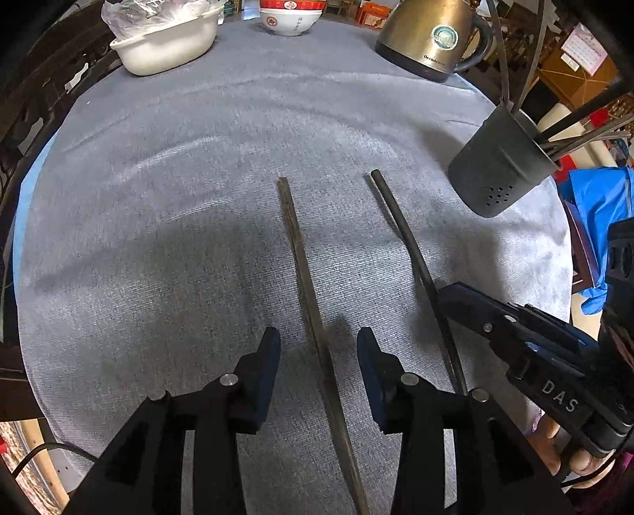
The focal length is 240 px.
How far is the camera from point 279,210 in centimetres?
17.4

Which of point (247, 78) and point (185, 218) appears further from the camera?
point (247, 78)

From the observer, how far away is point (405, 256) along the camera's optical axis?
17.9cm

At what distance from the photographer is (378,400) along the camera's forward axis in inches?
2.84

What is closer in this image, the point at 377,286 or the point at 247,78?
the point at 377,286

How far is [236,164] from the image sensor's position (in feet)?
0.60

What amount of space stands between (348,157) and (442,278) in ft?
0.44

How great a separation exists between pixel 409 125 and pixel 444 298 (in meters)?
0.21

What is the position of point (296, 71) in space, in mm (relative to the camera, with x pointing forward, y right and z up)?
(248, -26, 274)

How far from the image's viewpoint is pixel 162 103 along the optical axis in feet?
0.65

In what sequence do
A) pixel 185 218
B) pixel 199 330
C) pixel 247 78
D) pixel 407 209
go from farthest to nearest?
pixel 247 78 > pixel 407 209 > pixel 185 218 > pixel 199 330

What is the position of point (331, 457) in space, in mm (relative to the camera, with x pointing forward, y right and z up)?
(123, 10, -119)

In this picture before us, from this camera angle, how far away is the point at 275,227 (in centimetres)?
16.9

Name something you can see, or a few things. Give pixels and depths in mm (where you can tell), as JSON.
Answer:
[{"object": "plastic bag", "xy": [140, 16]}, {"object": "brown square chopstick", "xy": [295, 246], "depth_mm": 167}, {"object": "brass kettle", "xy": [428, 35]}, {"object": "red-and-white bowl", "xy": [291, 17]}]

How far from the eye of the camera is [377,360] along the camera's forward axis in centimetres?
9.0

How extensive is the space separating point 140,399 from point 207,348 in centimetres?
6.5

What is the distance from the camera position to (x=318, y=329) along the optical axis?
0.15m

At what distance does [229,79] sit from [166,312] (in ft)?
0.94
